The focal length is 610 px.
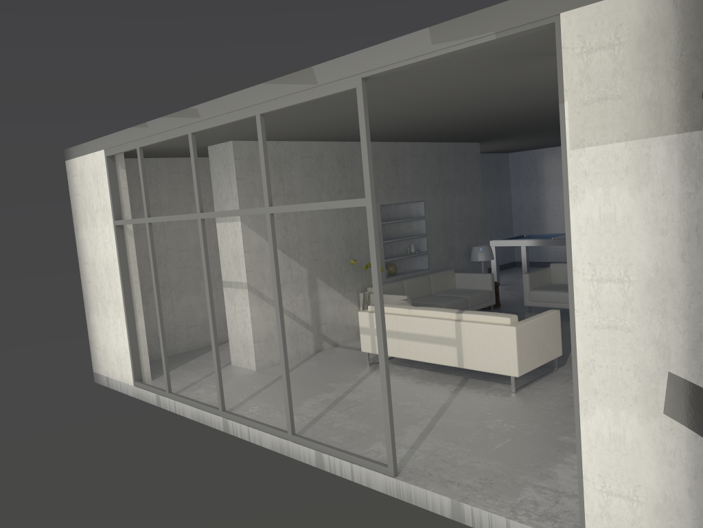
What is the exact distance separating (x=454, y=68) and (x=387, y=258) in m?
4.79

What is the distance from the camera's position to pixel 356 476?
4101 mm

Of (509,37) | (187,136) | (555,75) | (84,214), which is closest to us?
(509,37)

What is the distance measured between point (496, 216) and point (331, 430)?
916 centimetres

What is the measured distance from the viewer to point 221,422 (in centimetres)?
529

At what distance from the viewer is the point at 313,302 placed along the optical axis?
7.27 meters

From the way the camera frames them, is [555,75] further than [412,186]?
No

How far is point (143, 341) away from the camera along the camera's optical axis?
21.6 ft

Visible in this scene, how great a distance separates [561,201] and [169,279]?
8363mm

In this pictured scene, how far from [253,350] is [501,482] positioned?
11.9 ft

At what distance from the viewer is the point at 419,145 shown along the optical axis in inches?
339

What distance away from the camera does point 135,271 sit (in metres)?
6.51

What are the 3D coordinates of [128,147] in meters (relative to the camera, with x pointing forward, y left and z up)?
(5.87, 2.16, 1.12)

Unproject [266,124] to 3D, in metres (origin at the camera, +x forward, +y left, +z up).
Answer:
(5.41, 0.75, 1.24)

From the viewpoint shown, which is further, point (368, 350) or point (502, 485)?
point (368, 350)

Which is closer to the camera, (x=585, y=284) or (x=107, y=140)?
(x=585, y=284)

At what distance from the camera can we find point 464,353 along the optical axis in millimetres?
5538

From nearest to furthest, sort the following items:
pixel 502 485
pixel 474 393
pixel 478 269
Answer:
1. pixel 502 485
2. pixel 474 393
3. pixel 478 269

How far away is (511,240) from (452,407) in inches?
251

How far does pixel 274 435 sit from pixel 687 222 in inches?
133

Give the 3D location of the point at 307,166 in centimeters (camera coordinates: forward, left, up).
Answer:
(718, 52, 115)

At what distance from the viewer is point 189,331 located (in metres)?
7.94

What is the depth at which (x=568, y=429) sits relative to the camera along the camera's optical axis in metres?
4.37
